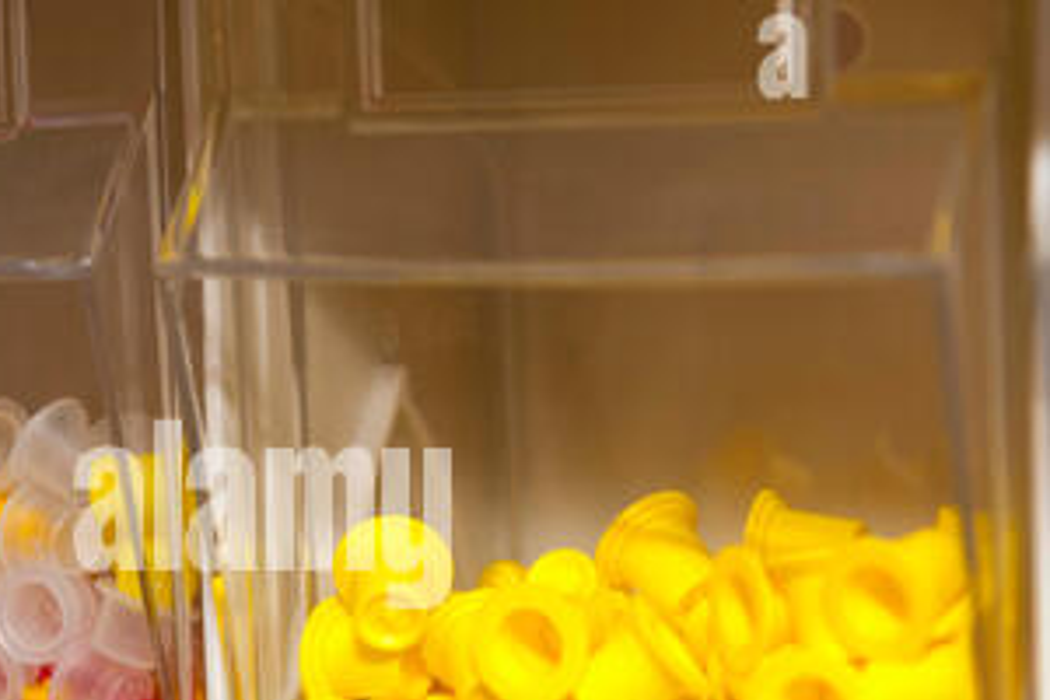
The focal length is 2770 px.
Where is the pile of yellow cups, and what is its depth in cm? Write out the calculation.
Pixel: (652, 673)
Opposite edges: (302, 673), (974, 680)
Span in the image = √((974 - 302)² + (680 - 673)²) = 672 px
Real span ≈ 9.0 cm
Depth = focal length × real span / span in the image = 2770 × 9.0 / 672 = 37.1 cm
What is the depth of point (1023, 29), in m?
0.34
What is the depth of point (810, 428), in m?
0.36
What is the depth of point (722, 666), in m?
0.37
